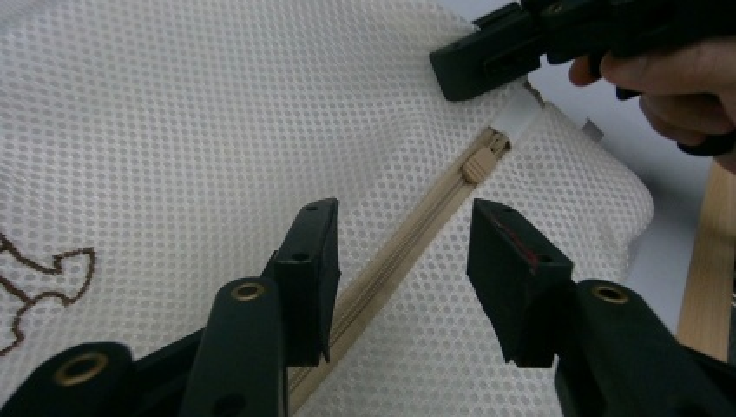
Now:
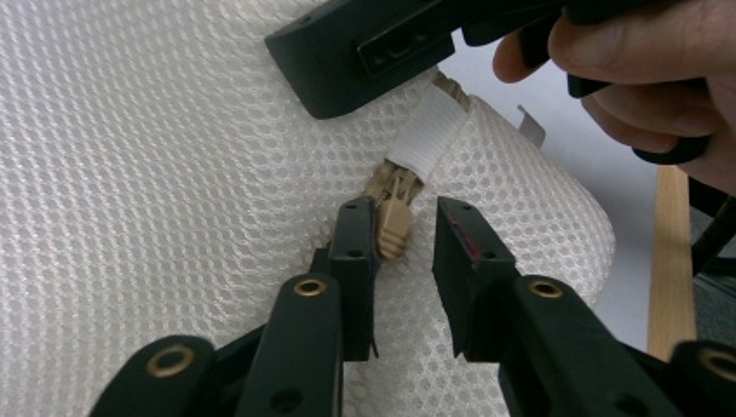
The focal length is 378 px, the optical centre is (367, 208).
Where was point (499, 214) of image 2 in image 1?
[563, 174]
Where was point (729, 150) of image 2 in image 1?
out of view
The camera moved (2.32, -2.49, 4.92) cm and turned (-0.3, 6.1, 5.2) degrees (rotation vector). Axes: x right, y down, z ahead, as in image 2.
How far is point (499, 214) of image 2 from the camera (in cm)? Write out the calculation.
Match in image 1: (563, 174)
Lens distortion: small
Without the rotation = (563, 174) rotated by (0.3, -6.1, -5.2) degrees = (511, 159)
Parallax in y = 159 - 214 = -55 px
Pixels from centre = 159 - 208 = -49 px
Depth = (focal length * move down - pixels from centre * move ahead) / parallax = (378 * (-2.49) - (-49) * 4.92) / (-55) = (-941.22 - (-241.08)) / (-55) = -700.14 / (-55) = 12.7 cm
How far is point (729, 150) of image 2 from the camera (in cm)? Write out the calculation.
Match in image 1: out of view, so can't triangulate
Estimated depth ≈ 11.2 cm
